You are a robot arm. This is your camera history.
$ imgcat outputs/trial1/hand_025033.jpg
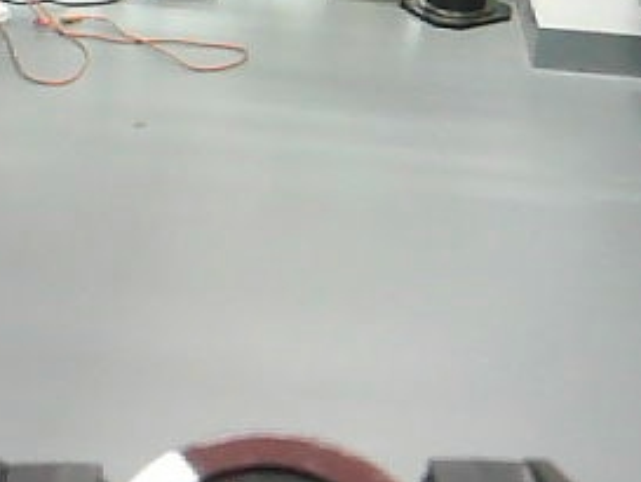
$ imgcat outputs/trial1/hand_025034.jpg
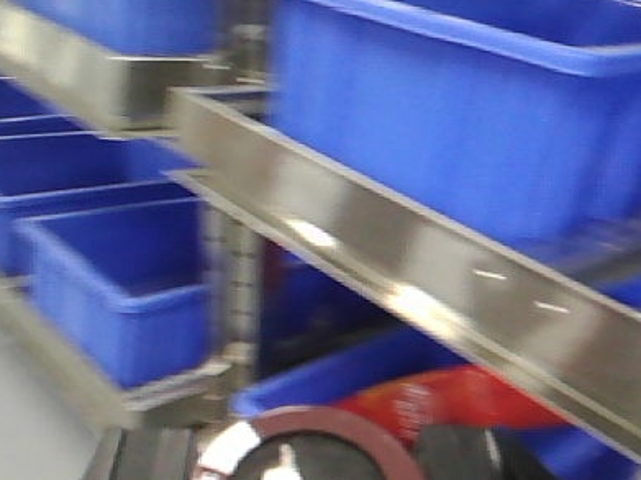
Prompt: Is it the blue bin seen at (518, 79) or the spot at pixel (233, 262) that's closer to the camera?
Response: The blue bin seen at (518, 79)

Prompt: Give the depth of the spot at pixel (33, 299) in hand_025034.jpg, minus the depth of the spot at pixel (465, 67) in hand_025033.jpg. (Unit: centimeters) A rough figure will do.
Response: -146cm

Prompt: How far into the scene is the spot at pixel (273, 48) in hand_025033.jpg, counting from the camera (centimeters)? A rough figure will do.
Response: 292cm

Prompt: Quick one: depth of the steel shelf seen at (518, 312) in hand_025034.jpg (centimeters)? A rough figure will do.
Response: 63cm

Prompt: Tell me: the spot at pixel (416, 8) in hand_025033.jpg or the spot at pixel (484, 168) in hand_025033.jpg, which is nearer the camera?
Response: The spot at pixel (484, 168) in hand_025033.jpg

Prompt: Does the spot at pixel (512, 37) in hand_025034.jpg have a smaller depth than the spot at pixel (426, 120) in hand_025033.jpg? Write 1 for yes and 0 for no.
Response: 1

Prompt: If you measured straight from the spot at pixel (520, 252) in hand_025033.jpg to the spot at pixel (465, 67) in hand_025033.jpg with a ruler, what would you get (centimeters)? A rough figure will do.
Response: 83cm

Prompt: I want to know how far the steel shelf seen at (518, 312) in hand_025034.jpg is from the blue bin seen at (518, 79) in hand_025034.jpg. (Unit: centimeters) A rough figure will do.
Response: 18cm

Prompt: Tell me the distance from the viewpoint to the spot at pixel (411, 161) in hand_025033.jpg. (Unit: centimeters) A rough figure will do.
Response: 246cm

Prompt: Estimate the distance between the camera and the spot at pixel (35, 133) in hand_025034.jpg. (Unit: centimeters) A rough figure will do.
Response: 185cm

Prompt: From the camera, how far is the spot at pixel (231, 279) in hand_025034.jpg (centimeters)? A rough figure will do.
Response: 114cm

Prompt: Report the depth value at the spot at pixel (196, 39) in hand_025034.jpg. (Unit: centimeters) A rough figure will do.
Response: 104cm

